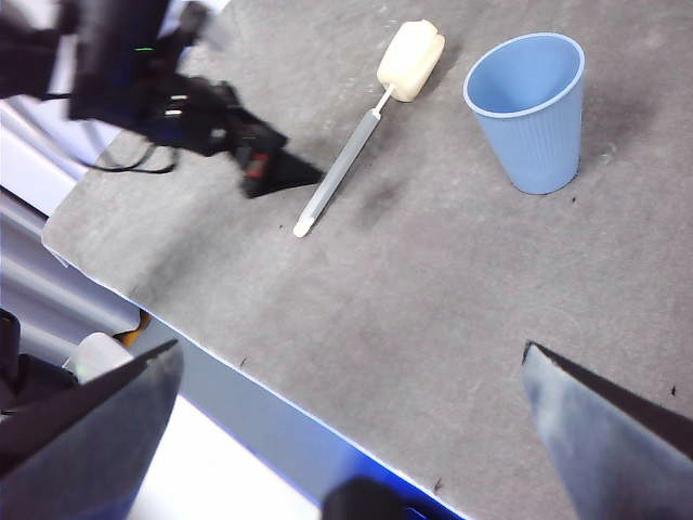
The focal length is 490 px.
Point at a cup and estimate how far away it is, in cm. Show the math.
Pixel: (523, 89)
Edges: (518, 188), (526, 34)
Span in pixels = √((526 − 518)² + (188 − 34)²) = 154 px
True span ≈ 12.0 cm
Distance from the camera = focal length × true span ÷ span in pixels = 490 × 12.0 ÷ 154 = 38.2 cm
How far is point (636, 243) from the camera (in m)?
0.359
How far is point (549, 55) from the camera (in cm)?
36.4
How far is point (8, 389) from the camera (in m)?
0.461
